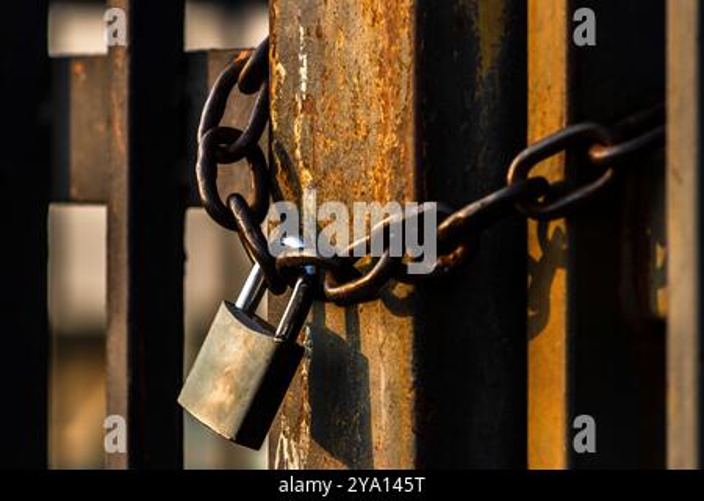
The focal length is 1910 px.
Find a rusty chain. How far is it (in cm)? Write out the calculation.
Location: (449, 223)
Endpoints: (201, 194), (660, 143)
Size in pixels = √((660 − 201)² + (194 − 143)²) = 462 px
Physical size ≈ 16.8 cm
Depth = focal length × physical size / size in pixels = 1910 × 16.8 / 462 = 69.5 cm
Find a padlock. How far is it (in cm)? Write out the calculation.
Location: (247, 364)
Endpoints: (216, 431), (308, 270)
Size in pixels = √((308 − 216)² + (431 − 270)²) = 185 px
Physical size ≈ 7.1 cm
Depth = focal length × physical size / size in pixels = 1910 × 7.1 / 185 = 73.3 cm
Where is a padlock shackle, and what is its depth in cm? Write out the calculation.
Location: (296, 309)
Endpoints: (285, 338), (310, 274)
Size in pixels = √((310 − 285)² + (338 − 274)²) = 69 px
Physical size ≈ 2.6 cm
Depth = focal length × physical size / size in pixels = 1910 × 2.6 / 69 = 72.0 cm
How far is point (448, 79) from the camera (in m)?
0.70
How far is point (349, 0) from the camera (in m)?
0.72
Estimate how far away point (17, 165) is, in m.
0.89
